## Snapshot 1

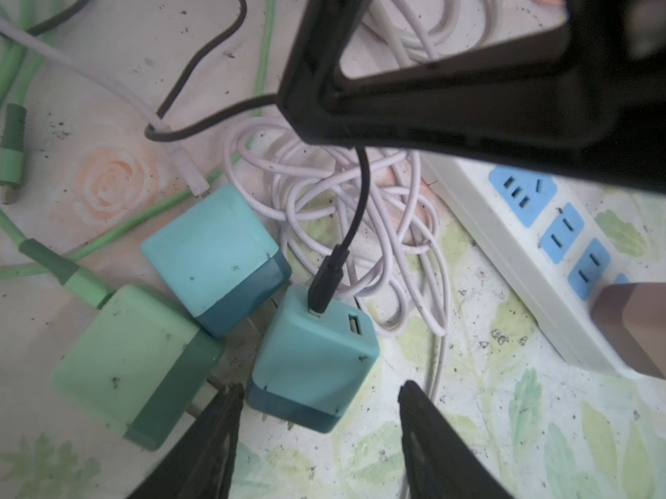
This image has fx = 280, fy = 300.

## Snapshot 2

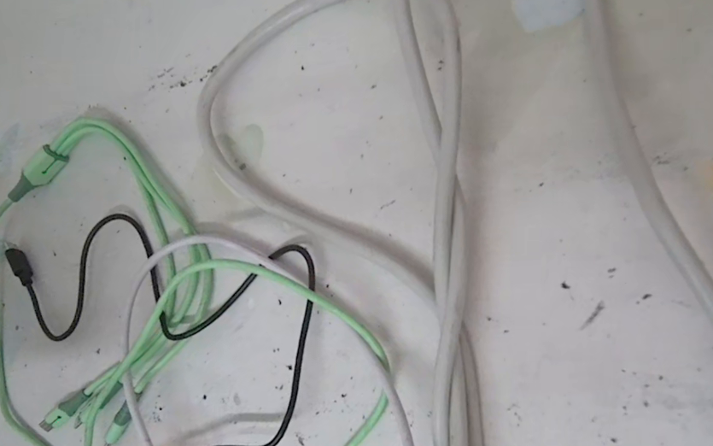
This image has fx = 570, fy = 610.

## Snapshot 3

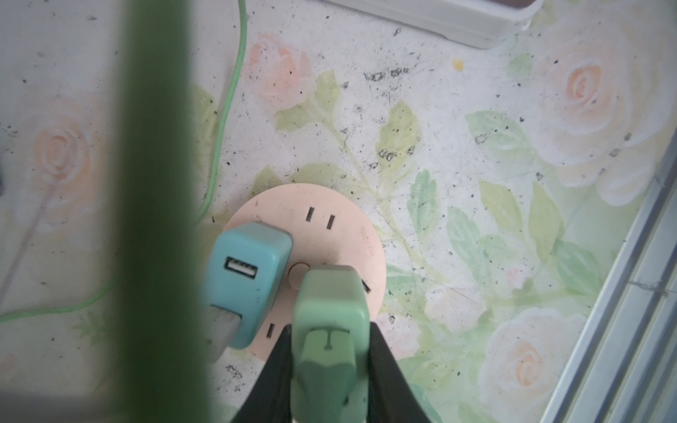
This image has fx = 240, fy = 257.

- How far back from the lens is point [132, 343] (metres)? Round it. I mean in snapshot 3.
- Around 0.16 m.
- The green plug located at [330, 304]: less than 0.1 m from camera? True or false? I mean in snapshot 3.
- True.
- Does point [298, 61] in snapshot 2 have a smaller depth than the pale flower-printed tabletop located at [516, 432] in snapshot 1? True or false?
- False.
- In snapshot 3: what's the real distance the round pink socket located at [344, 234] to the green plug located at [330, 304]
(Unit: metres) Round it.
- Around 0.06 m.
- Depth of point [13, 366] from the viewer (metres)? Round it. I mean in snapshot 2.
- Around 0.35 m.
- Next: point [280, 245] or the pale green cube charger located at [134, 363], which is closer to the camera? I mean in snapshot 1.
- The pale green cube charger located at [134, 363].
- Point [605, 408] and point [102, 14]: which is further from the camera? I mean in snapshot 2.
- Point [102, 14].
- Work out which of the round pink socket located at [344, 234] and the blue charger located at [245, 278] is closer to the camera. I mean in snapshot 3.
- The blue charger.
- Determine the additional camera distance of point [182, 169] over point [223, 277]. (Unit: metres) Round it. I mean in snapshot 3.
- Around 0.07 m.
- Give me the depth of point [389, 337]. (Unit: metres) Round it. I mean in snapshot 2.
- Around 0.24 m.
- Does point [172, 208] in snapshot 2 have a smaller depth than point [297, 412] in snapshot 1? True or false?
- False.
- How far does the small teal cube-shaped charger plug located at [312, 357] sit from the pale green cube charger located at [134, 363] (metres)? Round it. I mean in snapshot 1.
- Around 0.06 m.
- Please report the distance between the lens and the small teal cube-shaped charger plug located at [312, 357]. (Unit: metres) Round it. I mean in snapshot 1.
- Around 0.10 m.
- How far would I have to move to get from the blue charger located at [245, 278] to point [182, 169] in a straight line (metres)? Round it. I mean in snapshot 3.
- Around 0.11 m.
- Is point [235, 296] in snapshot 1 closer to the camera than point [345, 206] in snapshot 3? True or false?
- True.
